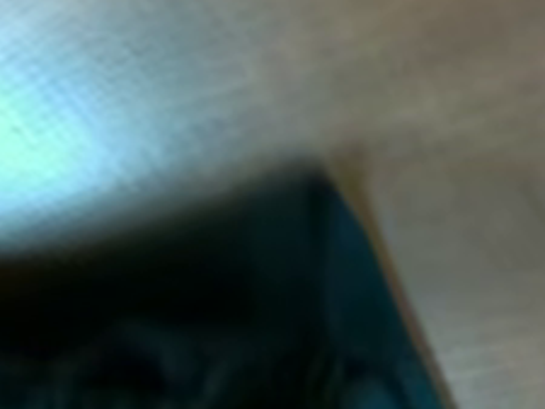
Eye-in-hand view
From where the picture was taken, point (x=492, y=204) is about 163 mm away.
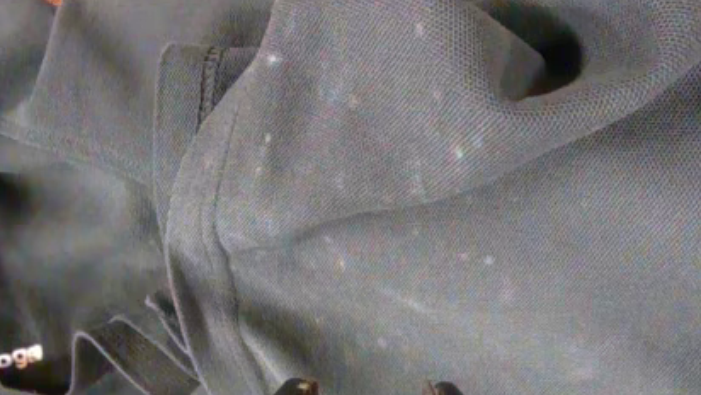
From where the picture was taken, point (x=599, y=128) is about 135 mm away.
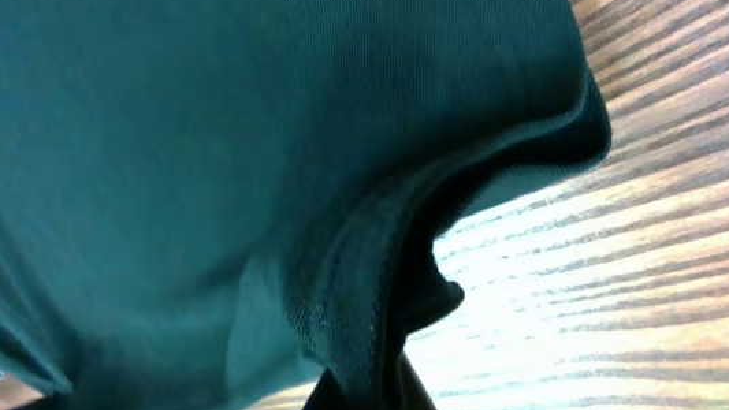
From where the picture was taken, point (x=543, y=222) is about 137 mm away.
